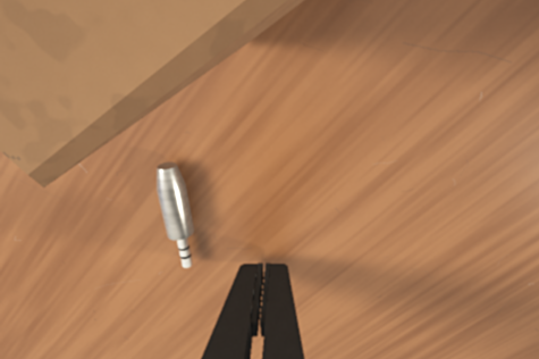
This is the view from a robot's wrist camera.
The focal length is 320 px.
Input: aligned with the surface at x=328, y=136 within 2.8 centimetres? Answer yes or no.
Output: No.
Input: Along the approach axis only, how far from the fingertips to the surface at x=328, y=136 in centimeters?
Output: 0.8 centimetres or so.
Input: Say whether the arm needs to shift left or right to align with the plug.
Output: Left, I think.
Input: How far is the surface at x=468, y=10 beyond where the jaws currently end, along the gripper axis in centimeters?
Output: It's 1.1 centimetres.
Input: What's the sideways correction so the jaws line up with the surface at x=468, y=10 in centimeters?
Output: It's 5.2 centimetres right.
